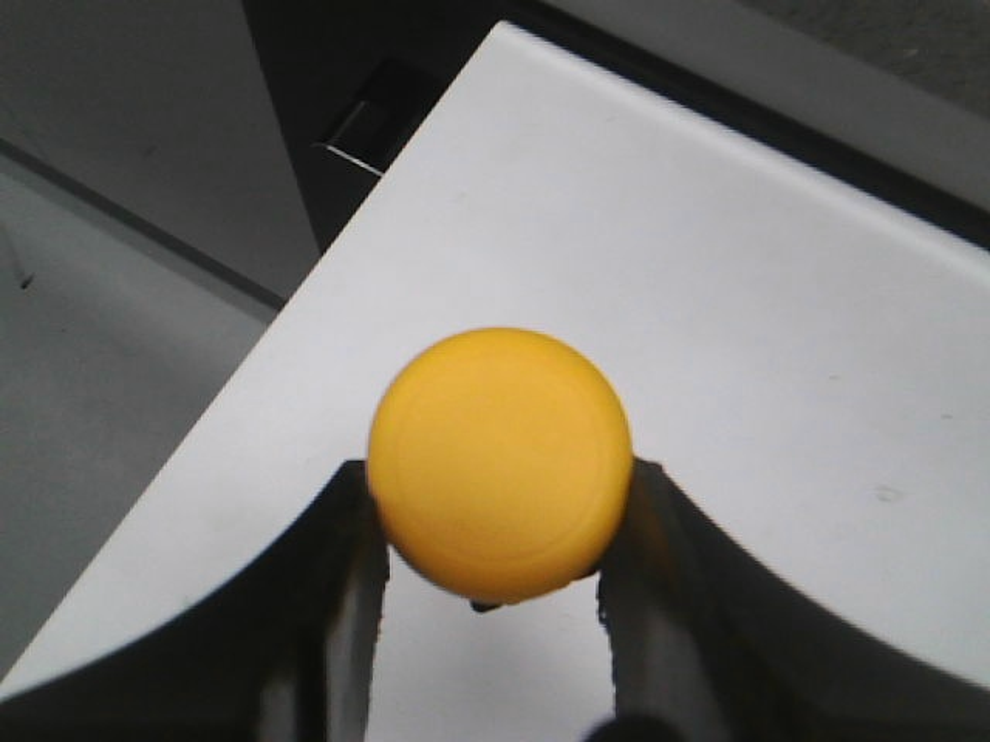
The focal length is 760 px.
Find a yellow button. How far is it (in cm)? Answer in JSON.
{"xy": [500, 449], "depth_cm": 11.0}
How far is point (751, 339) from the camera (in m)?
0.305
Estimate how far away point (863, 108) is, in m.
0.322
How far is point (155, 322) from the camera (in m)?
1.086
